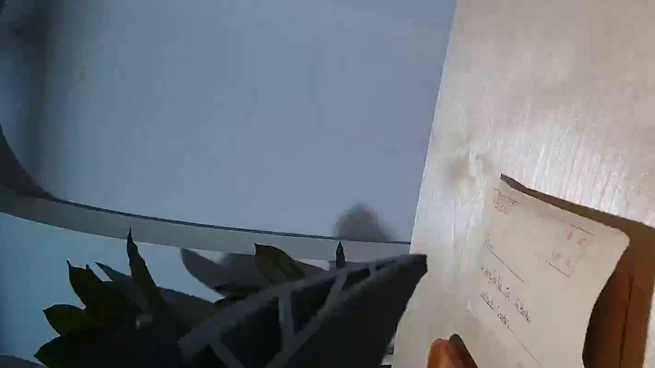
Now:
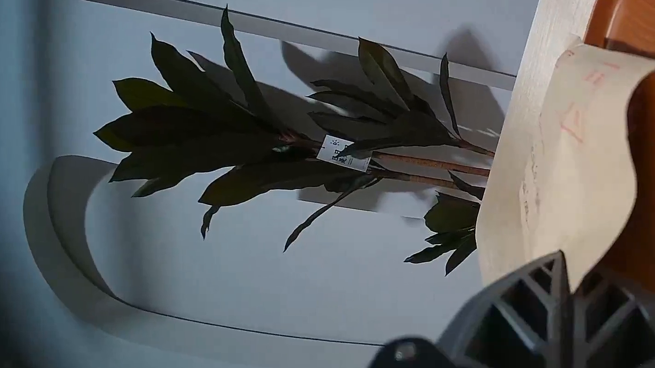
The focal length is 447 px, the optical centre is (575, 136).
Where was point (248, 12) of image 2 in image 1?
[150, 216]
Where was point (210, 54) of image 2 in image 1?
[116, 265]
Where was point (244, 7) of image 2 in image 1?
[146, 212]
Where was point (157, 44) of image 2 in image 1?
[73, 270]
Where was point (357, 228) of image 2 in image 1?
out of view
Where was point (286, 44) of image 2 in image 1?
[186, 251]
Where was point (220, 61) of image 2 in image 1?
[126, 272]
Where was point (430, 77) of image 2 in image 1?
[326, 264]
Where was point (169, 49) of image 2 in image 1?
[84, 273]
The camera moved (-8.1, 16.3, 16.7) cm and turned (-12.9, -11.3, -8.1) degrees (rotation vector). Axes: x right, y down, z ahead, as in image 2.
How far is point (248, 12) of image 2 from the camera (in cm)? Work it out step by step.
Same point in image 1: (150, 216)
Lens distortion: too large to triangulate
Depth by eye ~ 125.5 cm
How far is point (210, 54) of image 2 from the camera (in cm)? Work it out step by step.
Same point in image 1: (116, 265)
Lens distortion: too large to triangulate
Depth by eye ~ 109.6 cm
